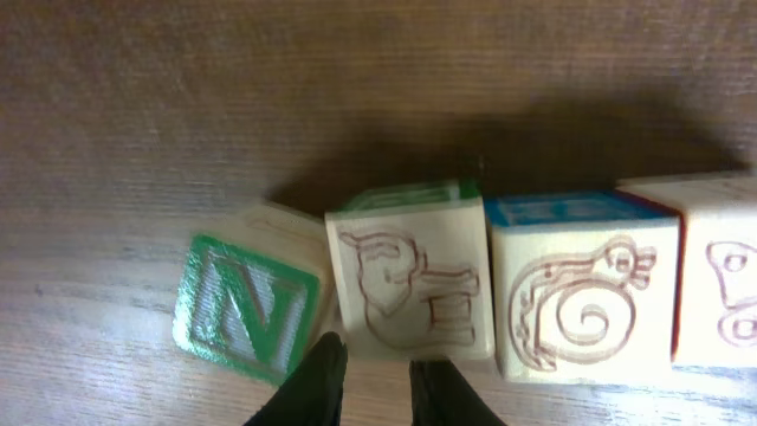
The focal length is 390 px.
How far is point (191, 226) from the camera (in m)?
0.115
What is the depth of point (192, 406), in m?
0.129
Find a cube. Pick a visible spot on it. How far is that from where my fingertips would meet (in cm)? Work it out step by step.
Where the fingertips would meet: pixel (374, 352), depth ~ 9.5 cm
Cube: pixel (584, 246), depth ~ 6.7 cm
Forward = object depth - fingertip depth = 6.7 - 9.5 = -2.8 cm
Right of the fingertips ~ 3.7 cm
Down from the fingertips ~ -2.9 cm
Total distance = sqrt(forward**2 + right**2 + down**2) = sqrt((-2.8)**2 + 3.7**2 + (-2.9)**2) = 5.5 cm
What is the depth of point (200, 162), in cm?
11.0
